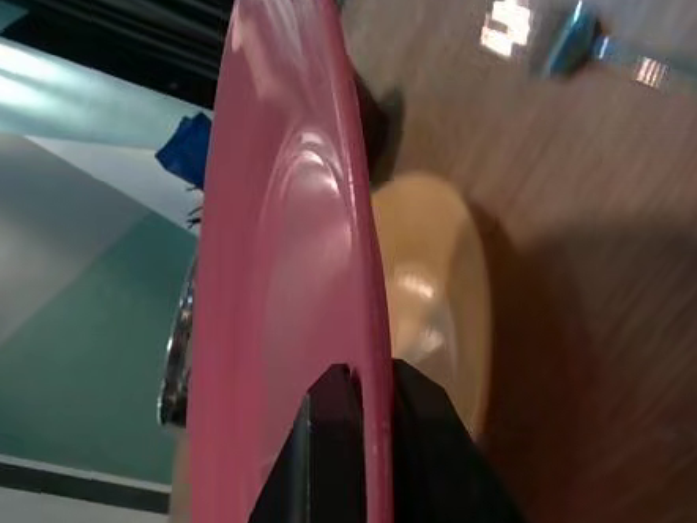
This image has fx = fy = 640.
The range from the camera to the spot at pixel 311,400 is nine centimetres.
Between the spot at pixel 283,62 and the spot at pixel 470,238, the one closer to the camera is the spot at pixel 283,62.
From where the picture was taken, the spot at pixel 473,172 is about twenty-seven centimetres away.
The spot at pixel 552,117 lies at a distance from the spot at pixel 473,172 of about five centimetres.
